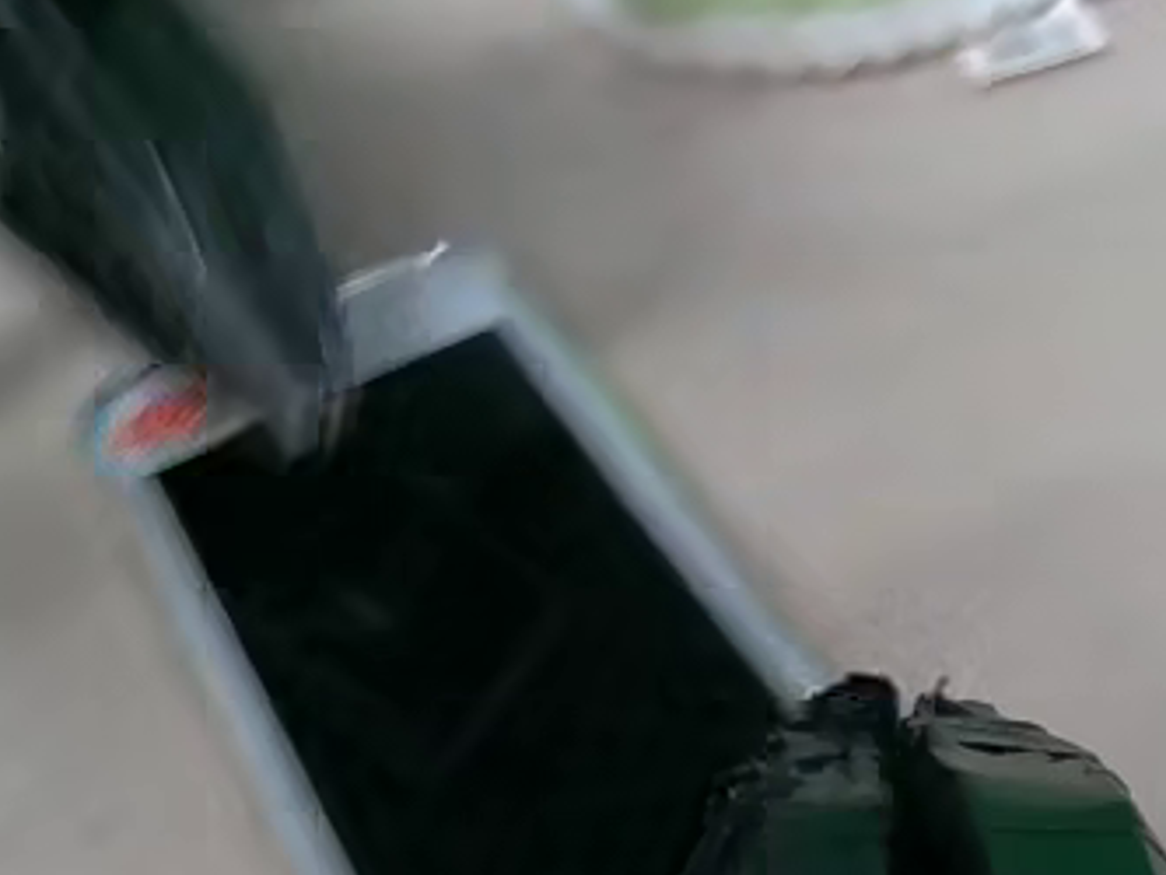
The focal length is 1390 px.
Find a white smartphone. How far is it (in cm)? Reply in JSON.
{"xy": [561, 747], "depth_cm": 15.1}
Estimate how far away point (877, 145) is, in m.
0.212
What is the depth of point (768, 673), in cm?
15.7
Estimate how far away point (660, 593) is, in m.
0.164
